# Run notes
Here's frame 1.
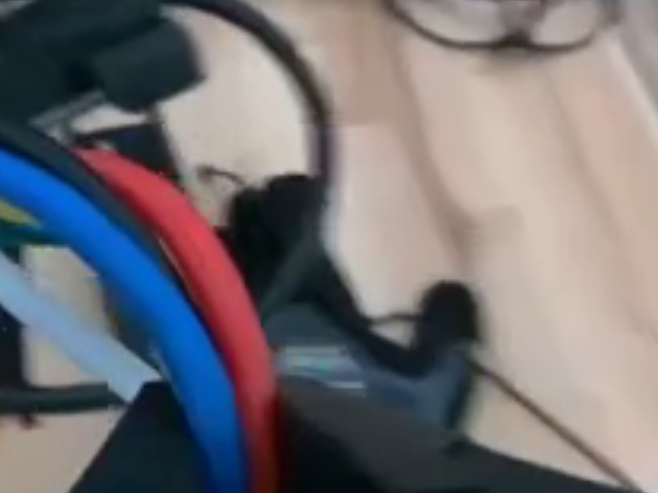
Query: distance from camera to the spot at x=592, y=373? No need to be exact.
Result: 53 centimeters
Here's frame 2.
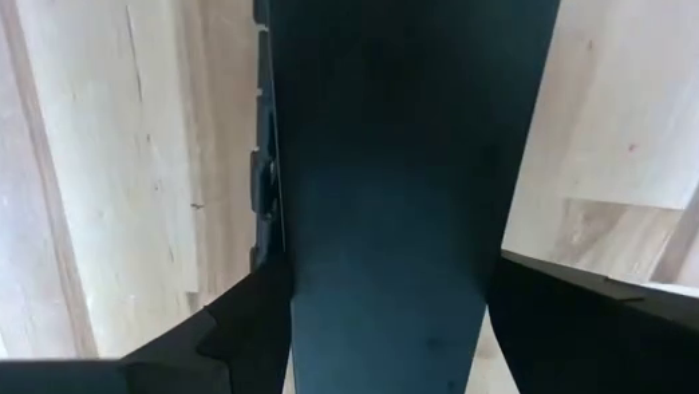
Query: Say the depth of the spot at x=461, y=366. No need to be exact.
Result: 12 centimeters
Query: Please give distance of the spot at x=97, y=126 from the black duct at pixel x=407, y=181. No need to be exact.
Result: 11 centimeters
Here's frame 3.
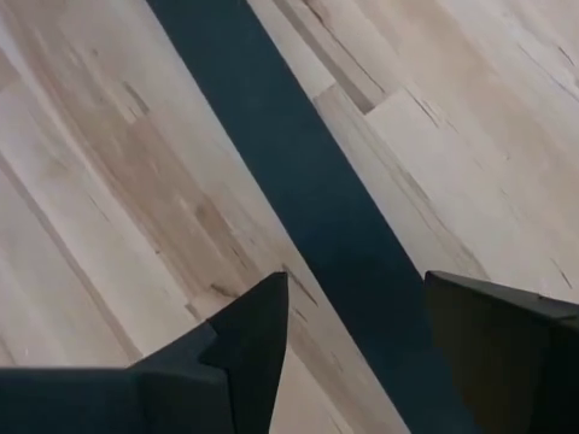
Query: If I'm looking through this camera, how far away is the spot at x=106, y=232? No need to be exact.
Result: 29 centimeters
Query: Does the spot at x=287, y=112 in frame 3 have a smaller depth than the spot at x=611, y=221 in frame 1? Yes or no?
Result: yes
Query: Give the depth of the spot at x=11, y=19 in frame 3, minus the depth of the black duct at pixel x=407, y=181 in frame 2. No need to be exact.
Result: 22 centimeters
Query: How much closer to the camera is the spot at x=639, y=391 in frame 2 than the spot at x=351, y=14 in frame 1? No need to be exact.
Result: 59 centimeters
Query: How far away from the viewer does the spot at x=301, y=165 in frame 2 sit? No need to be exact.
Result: 9 centimeters
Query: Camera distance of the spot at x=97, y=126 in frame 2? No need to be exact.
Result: 14 centimeters
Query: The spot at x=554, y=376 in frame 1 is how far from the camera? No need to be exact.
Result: 53 centimeters
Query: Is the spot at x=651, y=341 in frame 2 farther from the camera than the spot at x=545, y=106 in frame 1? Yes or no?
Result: no
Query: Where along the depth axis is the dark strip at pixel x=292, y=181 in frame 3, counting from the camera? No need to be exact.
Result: 27 centimeters
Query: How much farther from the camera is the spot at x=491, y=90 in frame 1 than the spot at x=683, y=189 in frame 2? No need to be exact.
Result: 49 centimeters
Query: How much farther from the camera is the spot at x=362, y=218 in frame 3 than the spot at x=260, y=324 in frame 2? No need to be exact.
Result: 19 centimeters
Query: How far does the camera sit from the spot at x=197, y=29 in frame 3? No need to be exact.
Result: 28 centimeters
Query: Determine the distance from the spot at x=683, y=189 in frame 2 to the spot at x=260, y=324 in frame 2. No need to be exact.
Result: 15 centimeters
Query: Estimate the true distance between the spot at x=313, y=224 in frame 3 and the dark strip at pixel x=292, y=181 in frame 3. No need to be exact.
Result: 3 centimeters
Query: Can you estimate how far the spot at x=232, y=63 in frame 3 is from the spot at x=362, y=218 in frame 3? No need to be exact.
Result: 14 centimeters
